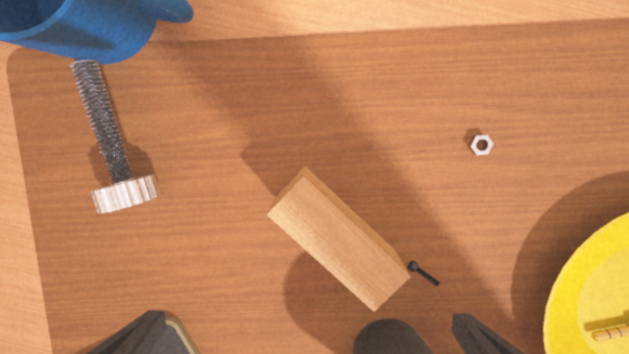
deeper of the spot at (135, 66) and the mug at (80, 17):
the spot at (135, 66)
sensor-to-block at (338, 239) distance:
8 inches
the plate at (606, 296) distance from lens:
10 inches
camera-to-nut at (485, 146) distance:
10 inches
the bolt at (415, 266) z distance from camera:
10 inches
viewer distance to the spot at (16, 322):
11 inches
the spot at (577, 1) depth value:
9 inches
